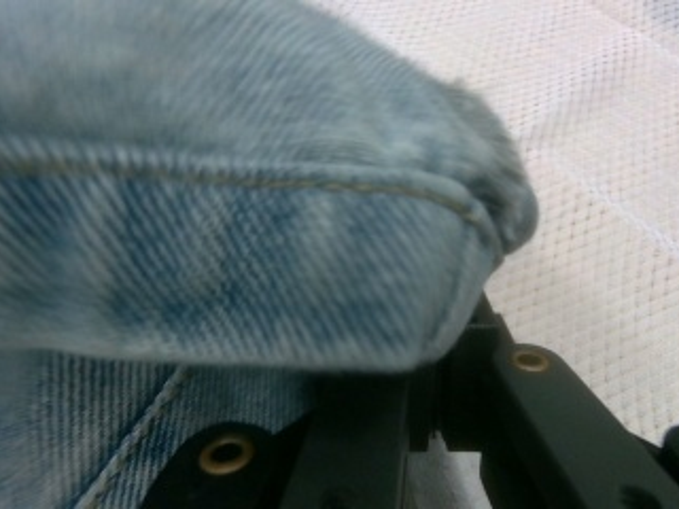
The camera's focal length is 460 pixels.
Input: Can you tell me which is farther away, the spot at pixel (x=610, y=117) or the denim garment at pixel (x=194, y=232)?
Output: The spot at pixel (x=610, y=117)
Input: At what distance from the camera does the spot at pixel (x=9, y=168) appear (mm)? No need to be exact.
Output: Approx. 70 mm
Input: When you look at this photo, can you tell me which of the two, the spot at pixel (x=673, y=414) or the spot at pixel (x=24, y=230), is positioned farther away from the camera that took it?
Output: The spot at pixel (x=673, y=414)
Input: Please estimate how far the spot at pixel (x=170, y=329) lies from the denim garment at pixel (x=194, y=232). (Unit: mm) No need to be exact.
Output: Approx. 16 mm
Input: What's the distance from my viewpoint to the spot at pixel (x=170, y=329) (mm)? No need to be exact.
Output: Approx. 75 mm
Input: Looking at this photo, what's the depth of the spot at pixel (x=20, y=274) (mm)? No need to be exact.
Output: Approx. 74 mm
